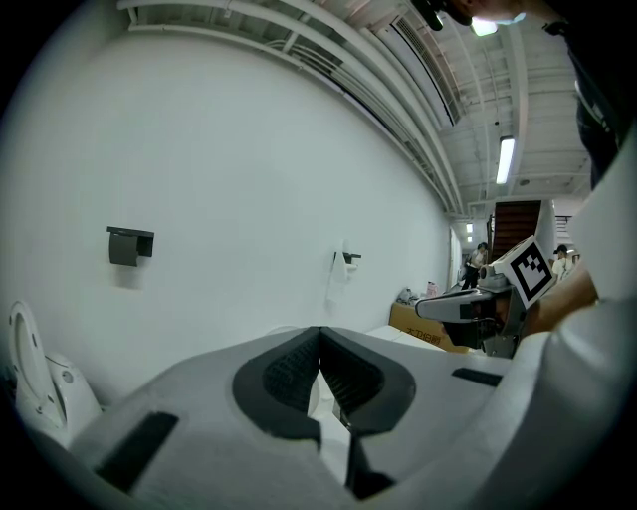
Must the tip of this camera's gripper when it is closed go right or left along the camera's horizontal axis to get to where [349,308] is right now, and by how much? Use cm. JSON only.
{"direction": "right", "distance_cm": 23.4}

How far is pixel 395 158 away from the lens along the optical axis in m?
1.530

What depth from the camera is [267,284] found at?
2.438ft

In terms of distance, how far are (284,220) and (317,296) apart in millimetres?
499

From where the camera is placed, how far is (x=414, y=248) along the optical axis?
5.975 feet

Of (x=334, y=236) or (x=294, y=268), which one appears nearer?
(x=294, y=268)

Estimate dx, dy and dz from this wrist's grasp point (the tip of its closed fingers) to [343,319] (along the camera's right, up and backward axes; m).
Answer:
(0.184, -0.438, -0.968)

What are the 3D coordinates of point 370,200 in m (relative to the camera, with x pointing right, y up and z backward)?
(0.445, 0.459, -1.205)

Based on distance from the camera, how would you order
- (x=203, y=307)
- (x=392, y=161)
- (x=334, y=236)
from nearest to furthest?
(x=203, y=307) < (x=334, y=236) < (x=392, y=161)

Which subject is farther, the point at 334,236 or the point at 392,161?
the point at 392,161

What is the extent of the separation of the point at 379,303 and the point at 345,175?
1169 millimetres

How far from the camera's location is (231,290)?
64.1 cm

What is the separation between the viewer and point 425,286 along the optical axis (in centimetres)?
222.9

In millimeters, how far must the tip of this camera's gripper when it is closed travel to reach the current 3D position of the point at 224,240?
679

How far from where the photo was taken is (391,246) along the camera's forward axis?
143.2cm

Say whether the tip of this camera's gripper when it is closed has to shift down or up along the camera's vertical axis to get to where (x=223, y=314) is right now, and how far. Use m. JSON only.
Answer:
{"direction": "down", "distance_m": 0.231}

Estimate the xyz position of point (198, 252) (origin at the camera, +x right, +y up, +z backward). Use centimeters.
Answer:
(-52.1, 0.8, -55.4)

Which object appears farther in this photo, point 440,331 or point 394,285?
point 394,285

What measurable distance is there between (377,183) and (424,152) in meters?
1.277

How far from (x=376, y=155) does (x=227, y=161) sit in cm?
133.3

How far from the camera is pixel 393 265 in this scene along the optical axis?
1.468 metres

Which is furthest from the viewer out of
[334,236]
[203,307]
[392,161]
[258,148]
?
[392,161]

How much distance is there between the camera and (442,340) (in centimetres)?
102.2

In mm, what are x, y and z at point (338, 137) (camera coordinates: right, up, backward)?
(157, 901, -988)

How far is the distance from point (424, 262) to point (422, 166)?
1574 mm

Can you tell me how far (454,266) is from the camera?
12.584 feet

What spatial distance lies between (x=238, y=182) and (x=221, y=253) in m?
0.345
